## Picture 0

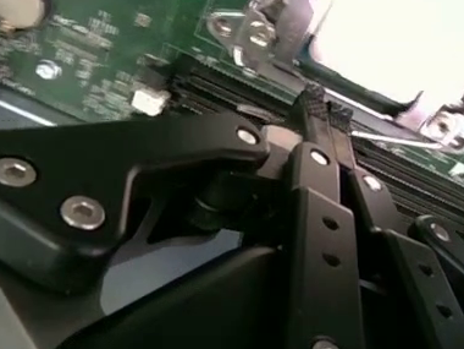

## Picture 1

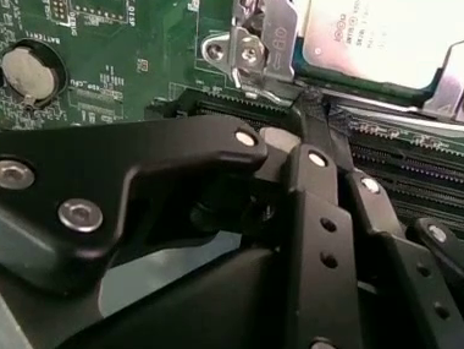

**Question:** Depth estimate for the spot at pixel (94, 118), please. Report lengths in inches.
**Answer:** 7.4

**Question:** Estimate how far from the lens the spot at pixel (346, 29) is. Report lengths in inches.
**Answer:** 5.1

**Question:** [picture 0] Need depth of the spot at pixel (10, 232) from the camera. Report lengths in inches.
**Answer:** 2.8

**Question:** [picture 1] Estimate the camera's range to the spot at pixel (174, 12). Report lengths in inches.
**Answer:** 6.0

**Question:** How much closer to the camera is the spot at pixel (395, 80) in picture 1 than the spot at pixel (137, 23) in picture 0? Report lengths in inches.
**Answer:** 1.2

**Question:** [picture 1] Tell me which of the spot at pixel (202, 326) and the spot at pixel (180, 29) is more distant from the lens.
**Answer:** spot at pixel (180, 29)

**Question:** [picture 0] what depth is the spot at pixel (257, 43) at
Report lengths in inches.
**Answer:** 6.1

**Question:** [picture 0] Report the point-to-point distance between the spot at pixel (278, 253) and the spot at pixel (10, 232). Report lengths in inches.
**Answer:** 1.7

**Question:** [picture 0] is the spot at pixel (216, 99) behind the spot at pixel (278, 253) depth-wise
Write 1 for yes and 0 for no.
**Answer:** 1

